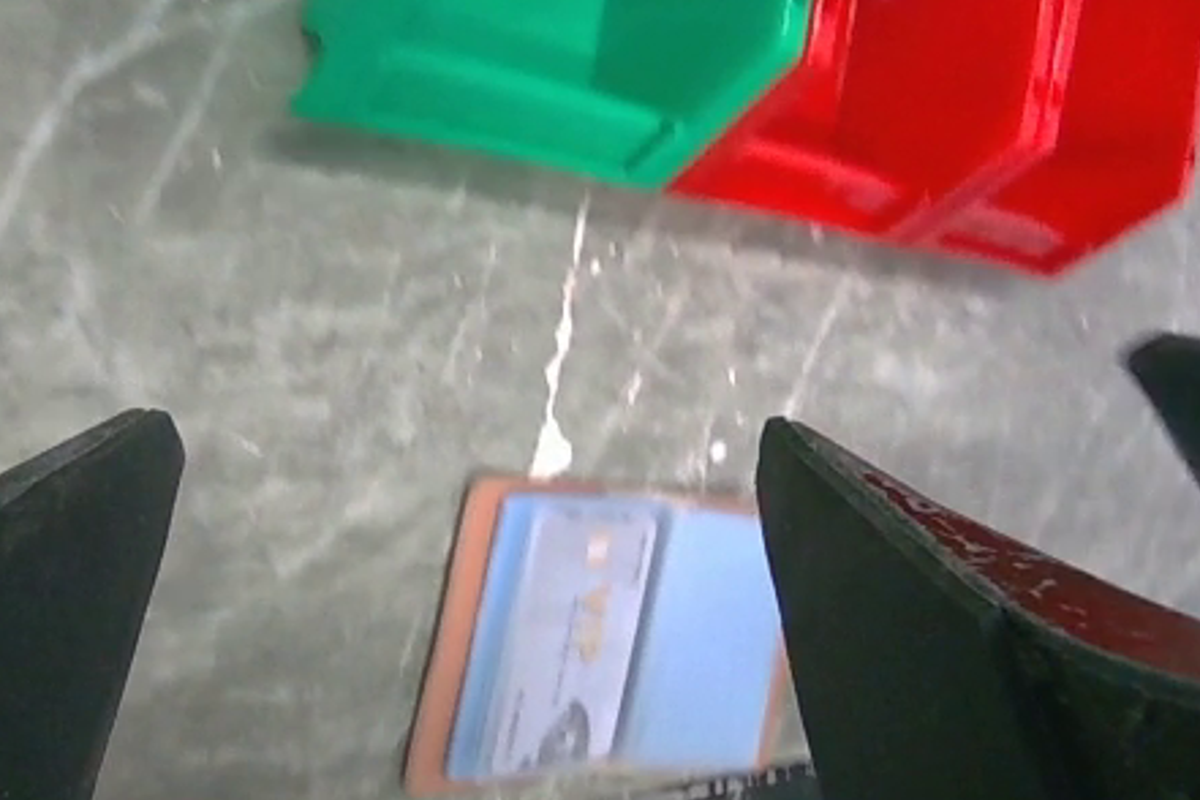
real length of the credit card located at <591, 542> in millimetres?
94 millimeters.
